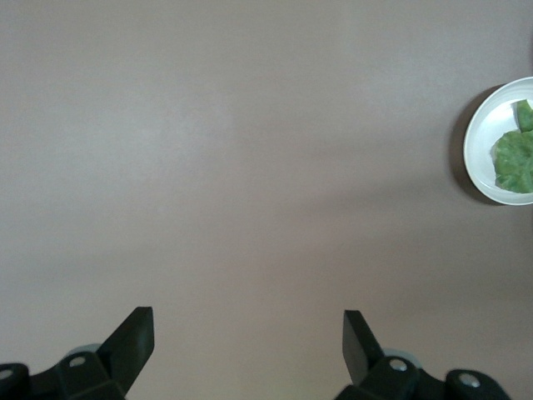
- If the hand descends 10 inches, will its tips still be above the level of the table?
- Yes
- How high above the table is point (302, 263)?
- 0.0 inches
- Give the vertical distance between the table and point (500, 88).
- 1.1 inches
